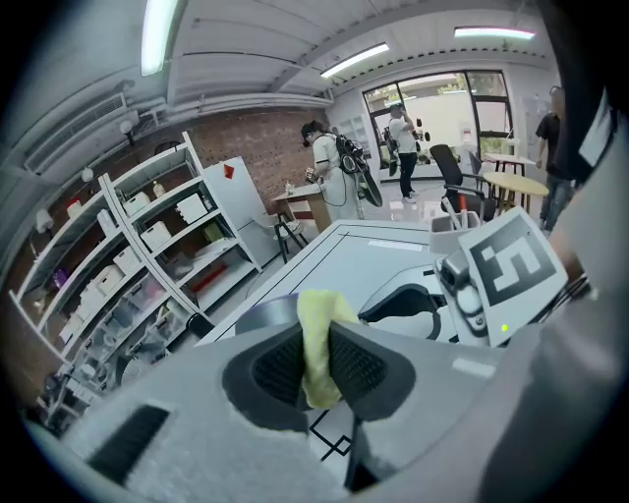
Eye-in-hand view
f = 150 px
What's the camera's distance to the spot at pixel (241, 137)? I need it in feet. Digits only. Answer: 6.9
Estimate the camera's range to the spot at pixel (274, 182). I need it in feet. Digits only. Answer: 9.0
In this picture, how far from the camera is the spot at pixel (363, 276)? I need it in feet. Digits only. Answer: 1.2
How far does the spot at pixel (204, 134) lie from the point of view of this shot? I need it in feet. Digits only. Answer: 5.5
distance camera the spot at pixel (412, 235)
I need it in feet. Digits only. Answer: 1.4
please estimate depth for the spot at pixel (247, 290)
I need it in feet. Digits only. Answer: 5.8
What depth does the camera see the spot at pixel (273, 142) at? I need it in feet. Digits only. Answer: 8.5
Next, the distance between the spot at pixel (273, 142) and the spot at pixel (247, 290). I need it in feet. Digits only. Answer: 9.2
